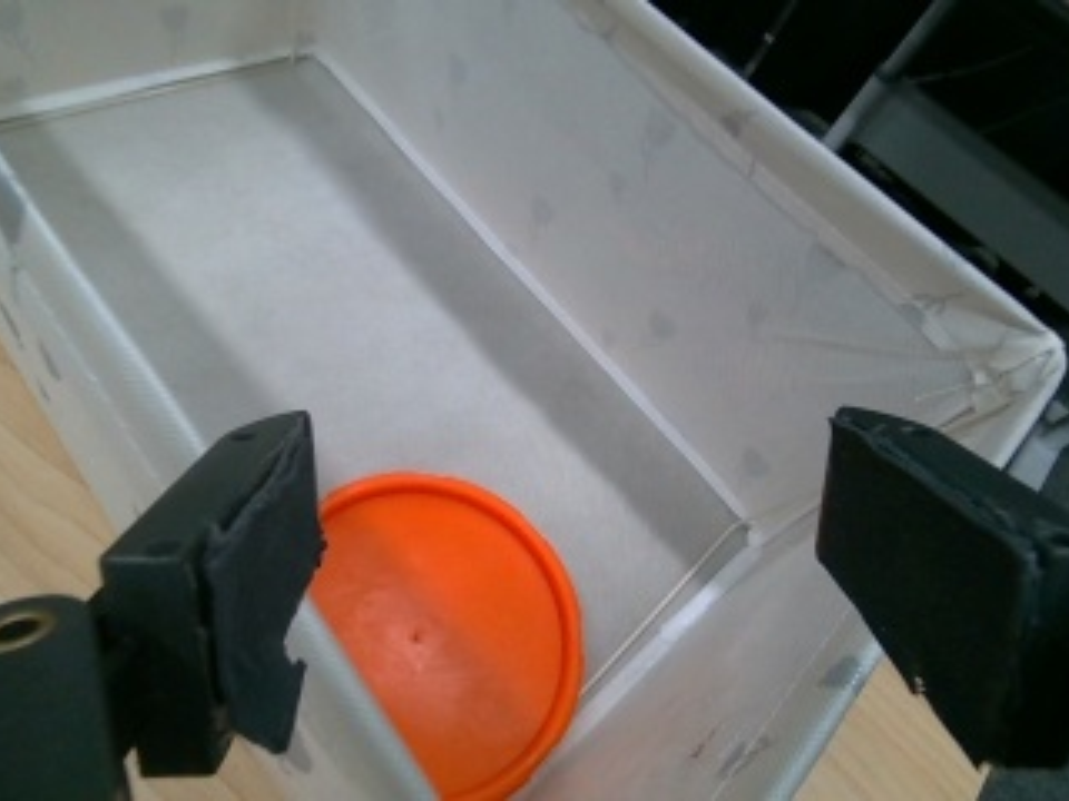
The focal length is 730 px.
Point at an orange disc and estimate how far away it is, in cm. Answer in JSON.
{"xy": [449, 622], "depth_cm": 33.5}
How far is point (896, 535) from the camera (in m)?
0.081
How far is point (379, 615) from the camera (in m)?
0.328
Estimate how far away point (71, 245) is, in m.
0.388
